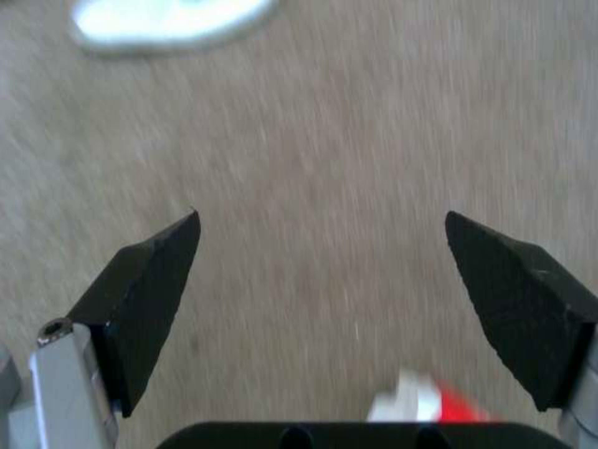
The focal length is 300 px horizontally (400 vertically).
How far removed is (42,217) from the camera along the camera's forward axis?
0.346 meters

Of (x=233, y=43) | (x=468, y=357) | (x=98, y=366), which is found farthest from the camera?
(x=233, y=43)

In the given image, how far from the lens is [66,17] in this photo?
0.427 meters

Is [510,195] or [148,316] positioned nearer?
[148,316]

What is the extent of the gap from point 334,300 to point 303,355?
5.2cm

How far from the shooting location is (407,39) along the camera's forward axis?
0.396m

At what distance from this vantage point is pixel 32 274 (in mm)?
329

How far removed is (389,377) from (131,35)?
425mm

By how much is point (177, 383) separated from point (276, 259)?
5.22 inches

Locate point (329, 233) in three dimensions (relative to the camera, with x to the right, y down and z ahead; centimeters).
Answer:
(3.2, 0.7, 32.8)

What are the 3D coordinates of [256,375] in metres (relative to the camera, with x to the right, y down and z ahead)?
(-0.042, 0.110, 0.293)

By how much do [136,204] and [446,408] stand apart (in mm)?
347

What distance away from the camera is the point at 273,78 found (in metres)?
0.386

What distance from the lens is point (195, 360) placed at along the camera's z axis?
0.299 metres

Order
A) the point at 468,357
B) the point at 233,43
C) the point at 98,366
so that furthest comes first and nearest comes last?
the point at 233,43 > the point at 468,357 > the point at 98,366

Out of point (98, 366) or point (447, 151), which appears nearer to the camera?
point (98, 366)

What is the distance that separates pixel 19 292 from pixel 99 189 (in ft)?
0.371

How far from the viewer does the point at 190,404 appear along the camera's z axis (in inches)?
11.35

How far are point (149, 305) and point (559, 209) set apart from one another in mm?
404

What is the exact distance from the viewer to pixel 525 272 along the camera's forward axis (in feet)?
0.276

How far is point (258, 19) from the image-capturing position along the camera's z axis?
1.313 feet

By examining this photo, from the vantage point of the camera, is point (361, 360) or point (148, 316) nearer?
point (148, 316)

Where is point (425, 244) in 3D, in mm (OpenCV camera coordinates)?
(133, 16, 321)
